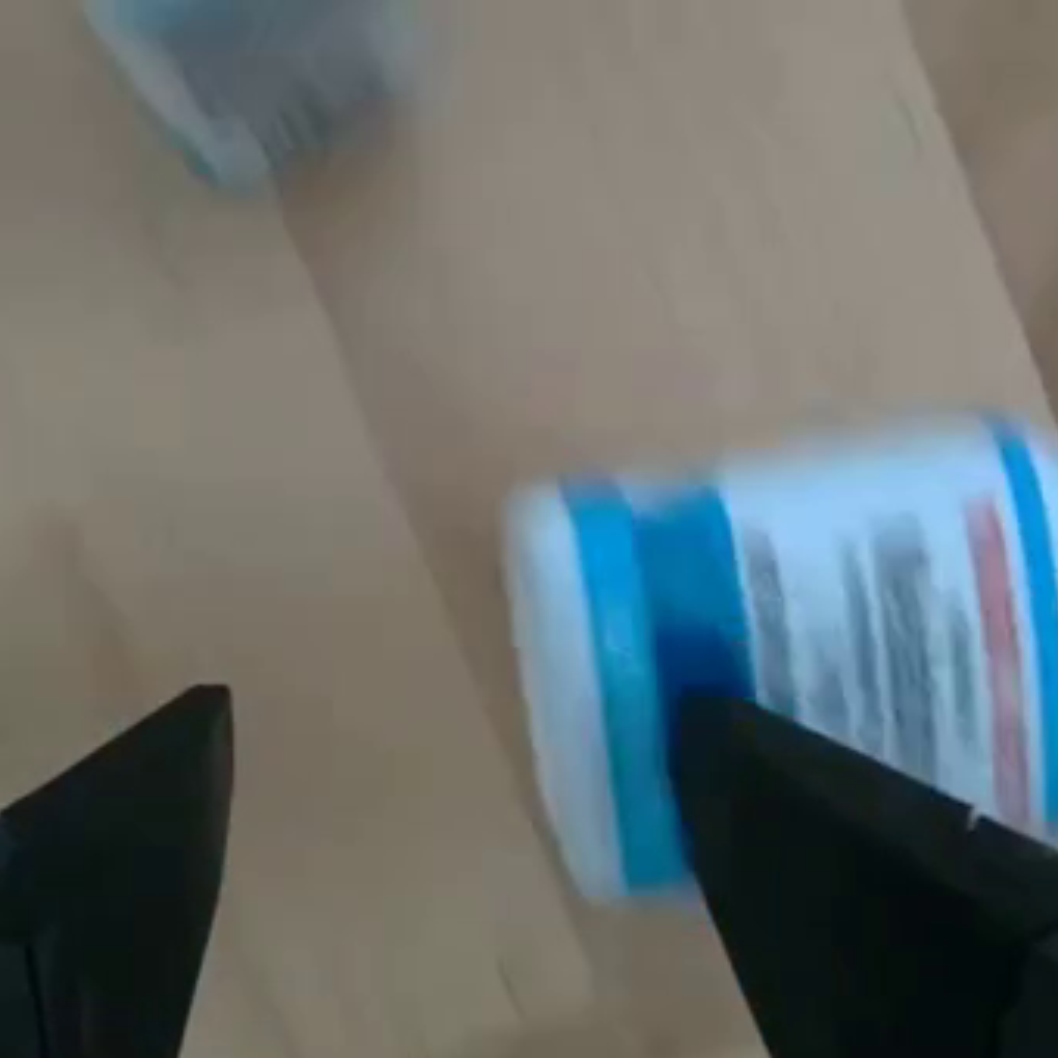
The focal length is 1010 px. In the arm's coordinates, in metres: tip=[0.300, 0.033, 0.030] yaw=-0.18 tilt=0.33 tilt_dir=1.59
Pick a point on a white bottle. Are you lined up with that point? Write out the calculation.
White bottle: pixel (1009, 605)
Going straight down, the gripper lands at: (471, 676)
Gap right in the image ≈ 0.055 m
Gap up in the image ≈ 0.014 m
Image right, in the arm's axes = (cos(yaw), sin(yaw)) = (cos(-0.18), sin(-0.18)) = (0.984, -0.179)
Image up, in the arm's axes = (-sin(yaw), cos(yaw)) = (0.179, 0.984)
Move = gap right * image right + gap up * image up = 0.055 * (0.984, -0.179) + 0.014 * (0.179, 0.984) = (0.057, 0.004) m
New position = tip + move = (0.300, 0.033) + (0.057, 0.004) = (0.357, 0.037) m
Distance to move = sqrt(0.057^2 + 0.004^2) = 0.057 m
Lined up (within 0.02 m)? 0.057 >= 0.02, so no
